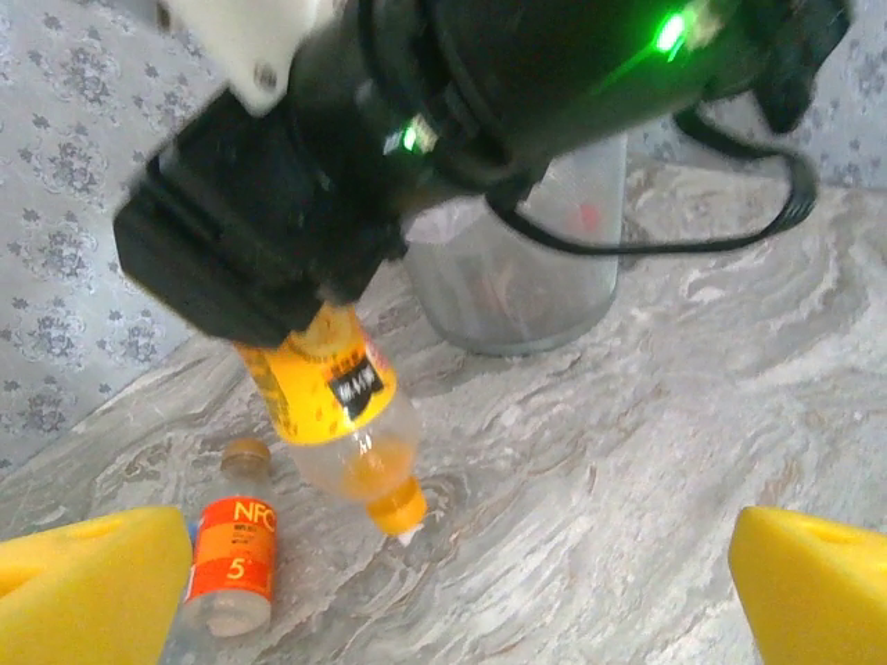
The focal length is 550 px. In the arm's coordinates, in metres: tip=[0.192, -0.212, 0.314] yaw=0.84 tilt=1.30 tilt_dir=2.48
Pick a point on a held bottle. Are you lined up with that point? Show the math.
Held bottle: at (340, 402)
Where the gripper would land if lowered straight down: below the image
Offset right in the image ≈ -0.068 m
Offset up in the image ≈ 0.107 m
Image right, in the arm's axes = (cos(yaw), sin(yaw)) = (cos(0.84), sin(0.84)) = (0.667, 0.745)
Image up, in the arm's axes = (-sin(yaw), cos(yaw)) = (-0.745, 0.667)
Move = offset right · image right + offset up · image up = -0.068 · (0.667, 0.745) + 0.107 · (-0.745, 0.667) = (-0.125, 0.021) m
Target = tip + move = (0.192, -0.212) + (-0.125, 0.021) = (0.067, -0.191) m
Distance to move = √((-0.125)² + 0.021²) = 0.127 m
Lined up (within 0.02 m)? 0.127 ≥ 0.02, so no
